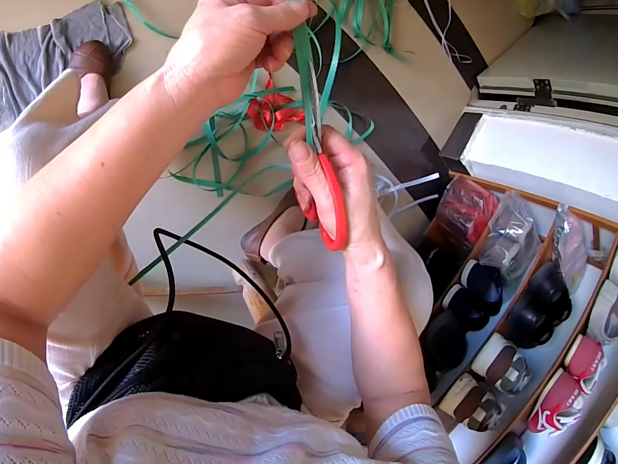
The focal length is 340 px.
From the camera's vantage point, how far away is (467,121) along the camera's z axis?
0.91m

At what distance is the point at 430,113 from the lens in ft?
2.94

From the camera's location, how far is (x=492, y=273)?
767 mm

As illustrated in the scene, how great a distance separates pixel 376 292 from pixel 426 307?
0.13 metres

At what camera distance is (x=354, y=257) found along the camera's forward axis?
1.011ft

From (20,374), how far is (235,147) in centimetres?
59.4

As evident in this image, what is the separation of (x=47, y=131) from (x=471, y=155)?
3.063ft

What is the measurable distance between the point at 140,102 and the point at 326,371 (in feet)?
1.16

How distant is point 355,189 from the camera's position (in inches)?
11.02

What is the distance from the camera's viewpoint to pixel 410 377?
33.2 centimetres

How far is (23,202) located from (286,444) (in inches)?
9.37

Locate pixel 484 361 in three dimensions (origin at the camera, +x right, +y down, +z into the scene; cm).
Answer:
(37.4, 26.0, 60.6)

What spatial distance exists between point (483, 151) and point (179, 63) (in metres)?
0.87

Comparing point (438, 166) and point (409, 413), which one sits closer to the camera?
point (409, 413)

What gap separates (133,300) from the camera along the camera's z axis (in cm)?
34.3

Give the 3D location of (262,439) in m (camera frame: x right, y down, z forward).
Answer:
(-0.027, 0.156, 0.223)

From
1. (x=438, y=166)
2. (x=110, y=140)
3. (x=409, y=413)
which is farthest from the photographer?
(x=438, y=166)

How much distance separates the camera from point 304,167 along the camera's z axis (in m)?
0.27

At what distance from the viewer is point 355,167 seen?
285mm

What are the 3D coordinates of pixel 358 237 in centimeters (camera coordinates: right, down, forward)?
(4.2, 0.4, 29.0)

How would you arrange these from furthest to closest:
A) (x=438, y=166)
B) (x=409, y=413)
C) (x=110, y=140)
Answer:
1. (x=438, y=166)
2. (x=409, y=413)
3. (x=110, y=140)

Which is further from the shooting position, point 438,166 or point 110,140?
point 438,166
